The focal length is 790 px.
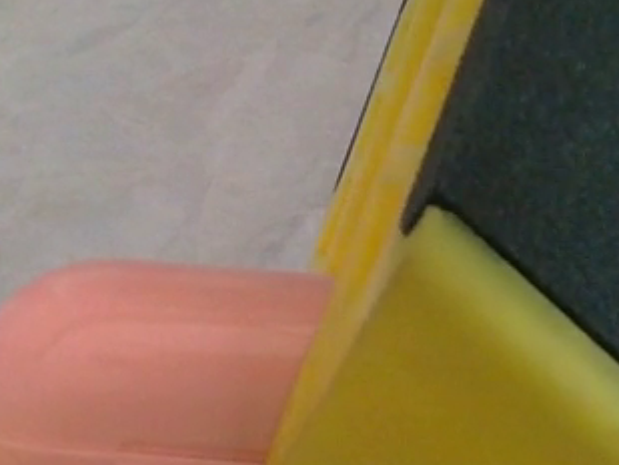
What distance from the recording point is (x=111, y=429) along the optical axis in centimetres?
7.0

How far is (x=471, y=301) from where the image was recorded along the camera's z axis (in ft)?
0.167

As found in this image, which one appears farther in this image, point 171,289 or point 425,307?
point 171,289

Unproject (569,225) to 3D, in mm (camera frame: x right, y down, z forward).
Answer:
(16, 0, 51)

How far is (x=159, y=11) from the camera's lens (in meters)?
0.419

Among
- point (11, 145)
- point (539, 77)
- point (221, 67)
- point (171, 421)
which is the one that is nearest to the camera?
point (539, 77)

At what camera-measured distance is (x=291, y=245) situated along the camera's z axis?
35.9 cm

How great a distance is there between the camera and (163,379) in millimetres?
71

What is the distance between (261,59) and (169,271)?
0.345m

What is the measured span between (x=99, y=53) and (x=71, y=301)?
355 millimetres

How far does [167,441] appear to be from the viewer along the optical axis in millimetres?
71

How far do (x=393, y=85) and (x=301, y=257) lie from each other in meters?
0.256

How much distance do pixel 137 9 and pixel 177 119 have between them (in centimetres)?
7.9

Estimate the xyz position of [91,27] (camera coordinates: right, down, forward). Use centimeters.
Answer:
(-11.7, -11.0, 41.0)

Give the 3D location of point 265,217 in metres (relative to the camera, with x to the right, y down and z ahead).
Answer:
(-0.021, -0.007, 0.365)

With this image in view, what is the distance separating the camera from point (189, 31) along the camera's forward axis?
0.414 meters

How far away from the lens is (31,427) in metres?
0.070

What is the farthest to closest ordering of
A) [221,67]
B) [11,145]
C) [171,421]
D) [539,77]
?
[221,67] > [11,145] > [171,421] > [539,77]

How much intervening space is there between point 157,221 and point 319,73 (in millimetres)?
119

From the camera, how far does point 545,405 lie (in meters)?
0.053

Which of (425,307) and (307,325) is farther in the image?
(307,325)

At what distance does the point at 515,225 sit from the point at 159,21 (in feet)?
1.295

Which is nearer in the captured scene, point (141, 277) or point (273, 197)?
point (141, 277)
